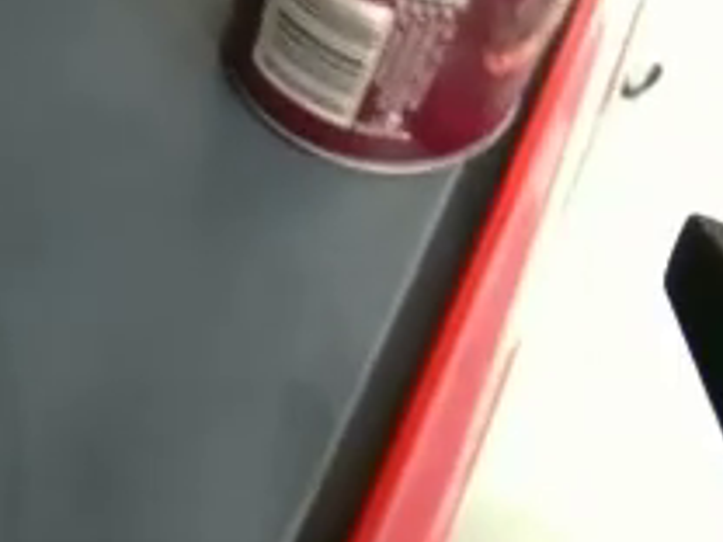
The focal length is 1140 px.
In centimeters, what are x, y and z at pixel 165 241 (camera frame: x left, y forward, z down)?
(3.9, 22.0, -0.6)

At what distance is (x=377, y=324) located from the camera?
0.220 metres

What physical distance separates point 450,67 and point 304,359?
0.203 feet

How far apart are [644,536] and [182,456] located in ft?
3.177

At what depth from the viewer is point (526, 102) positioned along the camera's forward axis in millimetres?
265

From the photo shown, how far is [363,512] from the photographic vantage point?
20.5cm

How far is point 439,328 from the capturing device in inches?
8.97

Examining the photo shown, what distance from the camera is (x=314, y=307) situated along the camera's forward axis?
219 millimetres

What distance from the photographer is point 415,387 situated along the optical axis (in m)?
0.220

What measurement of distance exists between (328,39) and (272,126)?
2.5 cm

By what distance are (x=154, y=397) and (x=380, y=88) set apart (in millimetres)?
75

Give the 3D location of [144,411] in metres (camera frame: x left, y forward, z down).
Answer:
(0.039, 0.200, 0.025)

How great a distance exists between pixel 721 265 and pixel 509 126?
13.2 centimetres

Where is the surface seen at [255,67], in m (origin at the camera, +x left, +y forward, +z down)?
(0.022, 0.236, -0.042)

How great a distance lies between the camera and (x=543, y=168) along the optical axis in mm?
257

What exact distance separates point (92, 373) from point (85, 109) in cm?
6.2

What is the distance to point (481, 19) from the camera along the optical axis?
0.706 feet

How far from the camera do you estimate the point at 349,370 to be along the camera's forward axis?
0.700ft
